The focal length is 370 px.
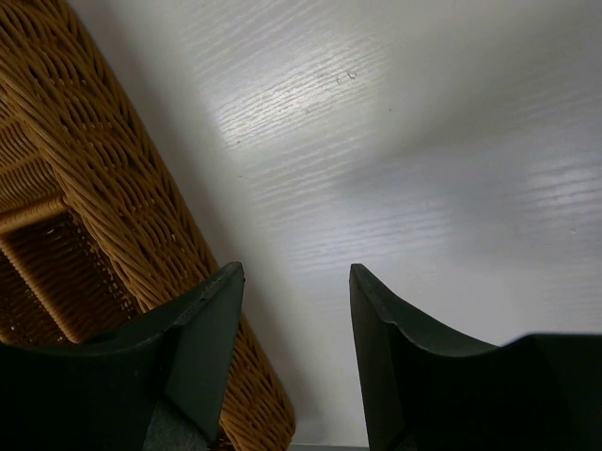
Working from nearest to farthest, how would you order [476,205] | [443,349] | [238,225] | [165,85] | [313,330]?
[443,349] < [476,205] < [165,85] < [238,225] < [313,330]

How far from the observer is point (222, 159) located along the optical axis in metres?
0.21

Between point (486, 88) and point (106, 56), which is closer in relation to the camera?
point (486, 88)

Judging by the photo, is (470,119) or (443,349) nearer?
(443,349)

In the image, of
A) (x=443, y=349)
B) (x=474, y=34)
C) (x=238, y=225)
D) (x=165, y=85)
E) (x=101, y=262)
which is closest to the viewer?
(x=443, y=349)

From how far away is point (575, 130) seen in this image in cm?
15.3

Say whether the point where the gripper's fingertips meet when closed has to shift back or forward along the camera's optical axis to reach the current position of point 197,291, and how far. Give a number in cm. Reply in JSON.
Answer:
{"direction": "back", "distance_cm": 4.0}

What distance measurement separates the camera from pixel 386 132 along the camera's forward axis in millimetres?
179

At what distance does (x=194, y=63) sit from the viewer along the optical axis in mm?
193

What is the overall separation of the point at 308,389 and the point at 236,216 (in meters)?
0.15

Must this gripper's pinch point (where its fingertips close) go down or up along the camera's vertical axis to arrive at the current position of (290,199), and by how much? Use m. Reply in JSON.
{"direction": "up", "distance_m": 0.032}

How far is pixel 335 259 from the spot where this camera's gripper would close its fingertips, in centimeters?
7.6

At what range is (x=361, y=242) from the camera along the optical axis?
0.21 meters

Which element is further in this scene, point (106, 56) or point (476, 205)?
point (106, 56)

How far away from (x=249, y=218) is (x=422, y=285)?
0.362 ft

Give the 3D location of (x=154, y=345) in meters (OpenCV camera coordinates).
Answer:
(-0.029, 0.023, 0.068)

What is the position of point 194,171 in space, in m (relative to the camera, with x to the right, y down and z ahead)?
(-0.070, -0.032, 0.226)

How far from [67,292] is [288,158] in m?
0.19

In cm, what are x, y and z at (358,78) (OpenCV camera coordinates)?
(2.3, -6.7, 17.1)

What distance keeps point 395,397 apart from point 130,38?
21.8 centimetres

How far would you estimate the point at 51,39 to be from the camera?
18.5 cm

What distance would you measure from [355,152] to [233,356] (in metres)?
0.16

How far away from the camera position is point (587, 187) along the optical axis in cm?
16.1

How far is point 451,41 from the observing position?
15.3 centimetres

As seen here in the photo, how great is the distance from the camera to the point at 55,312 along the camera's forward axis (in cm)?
24.6

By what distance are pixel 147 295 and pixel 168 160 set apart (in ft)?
0.28

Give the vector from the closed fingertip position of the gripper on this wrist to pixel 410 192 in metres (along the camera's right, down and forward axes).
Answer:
(0.058, -0.035, 0.039)
